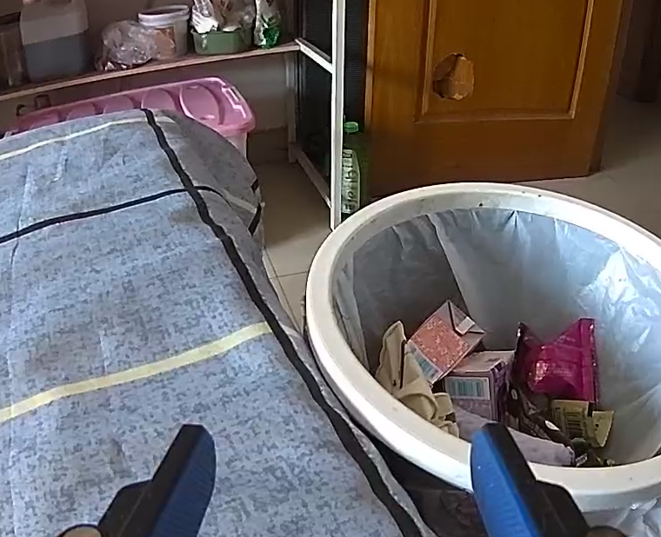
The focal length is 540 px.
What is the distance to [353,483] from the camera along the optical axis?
6.79 inches

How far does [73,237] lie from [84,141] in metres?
0.161

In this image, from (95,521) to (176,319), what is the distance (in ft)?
0.348

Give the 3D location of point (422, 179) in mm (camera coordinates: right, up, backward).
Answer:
(239, 234, -1377)

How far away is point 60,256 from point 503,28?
1243 mm

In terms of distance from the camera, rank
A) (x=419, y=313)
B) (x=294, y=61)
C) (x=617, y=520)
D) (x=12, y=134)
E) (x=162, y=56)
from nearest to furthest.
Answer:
(x=617, y=520) < (x=419, y=313) < (x=12, y=134) < (x=162, y=56) < (x=294, y=61)

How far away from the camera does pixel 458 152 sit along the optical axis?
4.478ft

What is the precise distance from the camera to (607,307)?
1.073 feet

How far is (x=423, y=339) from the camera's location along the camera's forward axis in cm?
33.8

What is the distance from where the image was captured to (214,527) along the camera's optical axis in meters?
0.156

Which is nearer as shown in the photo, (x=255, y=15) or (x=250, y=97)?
(x=255, y=15)

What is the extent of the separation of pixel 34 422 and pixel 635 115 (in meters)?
2.690

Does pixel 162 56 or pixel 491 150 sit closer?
pixel 162 56

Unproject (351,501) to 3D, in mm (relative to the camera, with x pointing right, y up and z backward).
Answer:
(7, -77, -165)

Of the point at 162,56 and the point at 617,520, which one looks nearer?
the point at 617,520

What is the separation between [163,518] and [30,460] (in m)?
0.131

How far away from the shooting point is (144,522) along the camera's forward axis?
3.00 inches

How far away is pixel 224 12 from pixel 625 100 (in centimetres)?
218.6

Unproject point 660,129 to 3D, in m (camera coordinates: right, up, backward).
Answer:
(1.507, 0.657, -2.068)

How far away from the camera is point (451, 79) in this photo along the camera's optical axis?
49.03 inches

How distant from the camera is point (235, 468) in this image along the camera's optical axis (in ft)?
0.579

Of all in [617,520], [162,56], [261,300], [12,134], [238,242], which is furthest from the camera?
[162,56]

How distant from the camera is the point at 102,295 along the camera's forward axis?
0.812 ft
